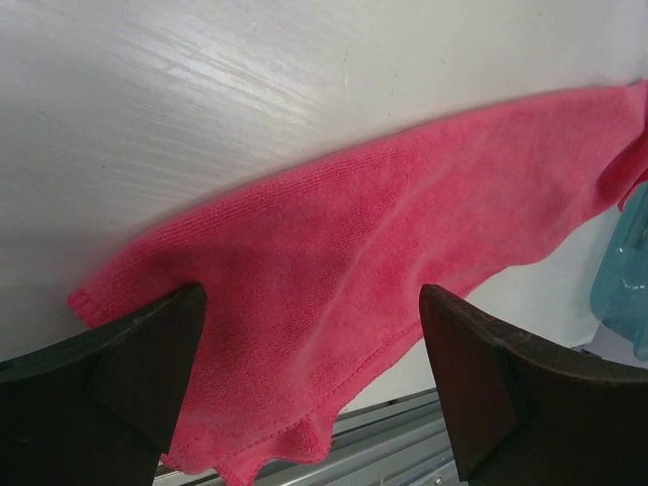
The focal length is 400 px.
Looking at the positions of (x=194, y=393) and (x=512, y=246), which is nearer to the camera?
(x=194, y=393)

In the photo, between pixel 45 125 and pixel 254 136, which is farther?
pixel 254 136

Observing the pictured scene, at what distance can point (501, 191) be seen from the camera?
26.9 cm

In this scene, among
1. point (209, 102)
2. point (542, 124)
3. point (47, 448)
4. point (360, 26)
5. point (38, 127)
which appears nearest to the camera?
point (47, 448)

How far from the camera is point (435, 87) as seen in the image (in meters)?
0.20

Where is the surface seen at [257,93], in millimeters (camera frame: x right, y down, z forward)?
(-25, -55, 141)

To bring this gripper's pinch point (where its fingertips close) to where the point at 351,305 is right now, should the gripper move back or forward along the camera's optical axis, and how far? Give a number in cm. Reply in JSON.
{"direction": "forward", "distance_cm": 5.4}

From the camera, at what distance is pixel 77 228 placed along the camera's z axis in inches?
4.67

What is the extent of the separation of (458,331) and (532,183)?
22.5cm

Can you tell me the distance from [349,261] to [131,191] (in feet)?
0.32

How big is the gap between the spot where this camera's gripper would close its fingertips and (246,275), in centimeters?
2.7

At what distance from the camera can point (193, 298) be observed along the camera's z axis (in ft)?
0.46

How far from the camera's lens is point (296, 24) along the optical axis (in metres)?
0.14

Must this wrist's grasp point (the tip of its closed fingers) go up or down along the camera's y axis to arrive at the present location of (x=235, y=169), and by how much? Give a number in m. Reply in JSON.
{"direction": "up", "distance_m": 0.045}

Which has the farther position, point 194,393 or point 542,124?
point 542,124

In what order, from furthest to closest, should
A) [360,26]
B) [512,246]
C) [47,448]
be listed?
1. [512,246]
2. [360,26]
3. [47,448]

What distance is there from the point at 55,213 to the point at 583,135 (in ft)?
1.16

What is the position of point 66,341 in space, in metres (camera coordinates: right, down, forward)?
(-0.061, 0.022, 0.091)

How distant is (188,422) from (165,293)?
0.06 m

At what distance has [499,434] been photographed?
0.08 metres

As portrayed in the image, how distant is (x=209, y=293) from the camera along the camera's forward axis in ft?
0.49

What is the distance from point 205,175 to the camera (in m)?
0.14

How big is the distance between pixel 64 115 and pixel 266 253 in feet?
0.26

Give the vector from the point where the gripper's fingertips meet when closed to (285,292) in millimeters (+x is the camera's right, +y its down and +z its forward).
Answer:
(-12, 2, 19)

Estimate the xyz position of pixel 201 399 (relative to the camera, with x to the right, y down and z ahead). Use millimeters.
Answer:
(-51, 62, 162)

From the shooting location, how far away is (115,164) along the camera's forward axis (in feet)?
0.39

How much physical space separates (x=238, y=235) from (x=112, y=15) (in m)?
0.08
